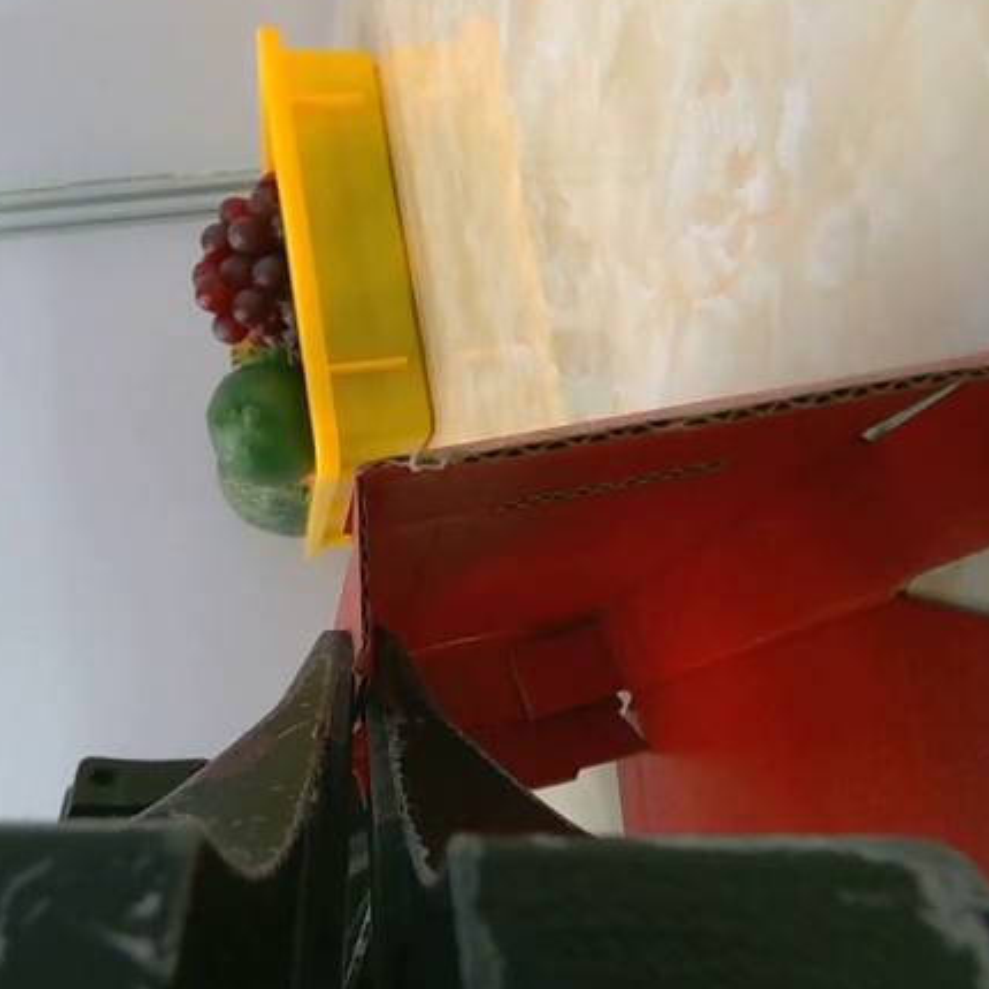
Operator: If this photo were printed on thin paper and viewed from the printed side, on which side would the fruit tray at <325, 141> be: left or right?
Robot: left
Operator: Which side should I shove the fruit tray at <325, 141> from, left or right, so it slides out of the frame across the more distant side edge?
Robot: left
